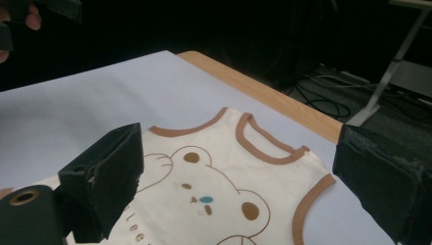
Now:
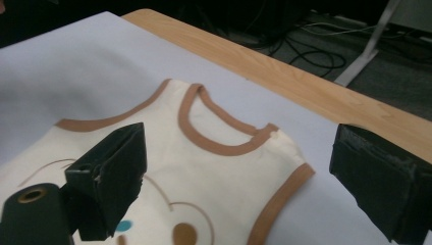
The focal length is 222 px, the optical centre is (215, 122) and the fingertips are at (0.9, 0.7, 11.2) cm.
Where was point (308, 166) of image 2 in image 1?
[331, 176]
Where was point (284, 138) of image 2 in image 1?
[314, 156]
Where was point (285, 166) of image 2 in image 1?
[315, 174]
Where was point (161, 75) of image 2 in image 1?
[218, 103]
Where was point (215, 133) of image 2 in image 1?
[264, 148]
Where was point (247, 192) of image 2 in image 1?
[289, 188]
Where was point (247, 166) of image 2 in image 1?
[288, 172]
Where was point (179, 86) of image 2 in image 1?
[235, 113]
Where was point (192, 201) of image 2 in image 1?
[252, 189]
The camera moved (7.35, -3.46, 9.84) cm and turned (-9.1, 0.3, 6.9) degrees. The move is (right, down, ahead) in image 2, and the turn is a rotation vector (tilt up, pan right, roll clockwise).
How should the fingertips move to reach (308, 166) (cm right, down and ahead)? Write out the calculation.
Same point in image 1: (331, 176)
Lens distortion: small
Without the rotation = (331, 176) rotated by (9.1, -0.3, -6.9) degrees = (331, 126)
Disparity in y = 126 - 166 = -40 px
Pixels from centre = 126 - 122 = 4 px
Depth = (focal length × move down - pixels from centre × move ahead) / disparity = (222 × (-3.46) - 4 × 9.84) / (-40) = (-768.12 - 39.36) / (-40) = -807.48 / (-40) = 20.2 cm
Right of the camera = (x - centre x) × depth / focal length = (308 - 215) × 20.2 / 222 = 8.5 cm
Down from the camera = (y - centre y) × depth / focal length = (166 - 122) × 20.2 / 222 = 4.0 cm
Offset = (right, down, depth) - fingertips = (8.5, 4.0, 20.2) - (0.9, 0.7, 11.2) = (7.6, 3.3, 9.0) cm
Would closing now pinch that exact spot? no
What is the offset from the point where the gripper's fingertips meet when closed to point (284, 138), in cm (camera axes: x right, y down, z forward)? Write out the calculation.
Same point in image 1: (314, 156)
Lens distortion: small
Without the rotation = (314, 156) rotated by (9.1, -0.3, -6.9) degrees = (313, 109)
Disparity in x = 313 - 284 = 29 px
Pixels from centre = 313 - 215 = 98 px
Depth = (focal length × move right - pixels from centre × move ahead) / disparity = (222 × 7.35 - 98 × 9.84) / 29 = (1631.7 - 964.32) / 29 = 667.38 / 29 = 23.0 cm
Right of the camera = (x - centre x) × depth / focal length = (284 - 215) × 23.0 / 222 = 7.1 cm
Down from the camera = (y - centre y) × depth / focal length = (138 - 122) × 23.0 / 222 = 1.7 cm
Offset = (right, down, depth) - fingertips = (7.1, 1.7, 23.0) - (0.9, 0.7, 11.2) = (6.2, 1.0, 11.8) cm
Would closing now pinch that exact spot? no
